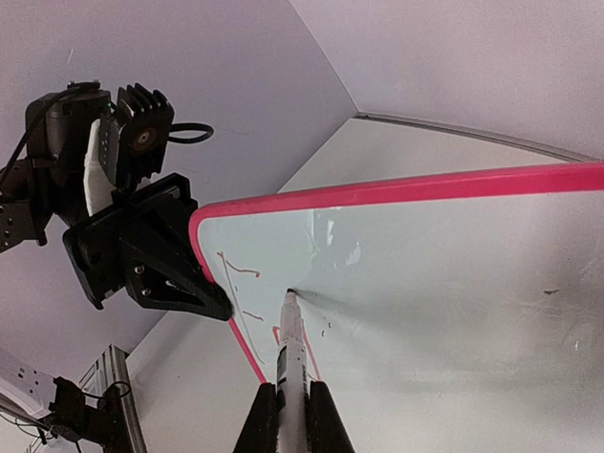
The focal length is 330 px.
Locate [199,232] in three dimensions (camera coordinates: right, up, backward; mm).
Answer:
(-53, -3, -164)

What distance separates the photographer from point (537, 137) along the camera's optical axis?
1.281ft

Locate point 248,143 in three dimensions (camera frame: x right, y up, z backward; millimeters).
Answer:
(-102, 160, -618)

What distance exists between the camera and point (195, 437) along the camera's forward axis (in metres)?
0.380

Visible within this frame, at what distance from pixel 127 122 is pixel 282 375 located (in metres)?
0.129

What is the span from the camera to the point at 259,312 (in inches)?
6.56

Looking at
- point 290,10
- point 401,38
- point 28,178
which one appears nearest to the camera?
point 28,178

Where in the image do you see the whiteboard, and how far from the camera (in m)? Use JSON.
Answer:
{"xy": [456, 275], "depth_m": 0.090}

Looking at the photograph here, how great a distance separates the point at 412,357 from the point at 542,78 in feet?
1.342

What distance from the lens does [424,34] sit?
16.38 inches

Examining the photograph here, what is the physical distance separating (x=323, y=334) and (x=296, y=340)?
0.105ft

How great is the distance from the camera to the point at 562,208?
0.062 metres

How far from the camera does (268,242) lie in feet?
0.448

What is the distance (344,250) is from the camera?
11.3 cm

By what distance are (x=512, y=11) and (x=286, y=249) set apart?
15.50 inches

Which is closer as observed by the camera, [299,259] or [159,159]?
[299,259]

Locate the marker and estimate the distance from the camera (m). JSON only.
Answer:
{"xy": [291, 333], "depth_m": 0.116}

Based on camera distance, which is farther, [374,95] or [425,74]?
[374,95]

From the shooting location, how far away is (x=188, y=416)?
0.411m
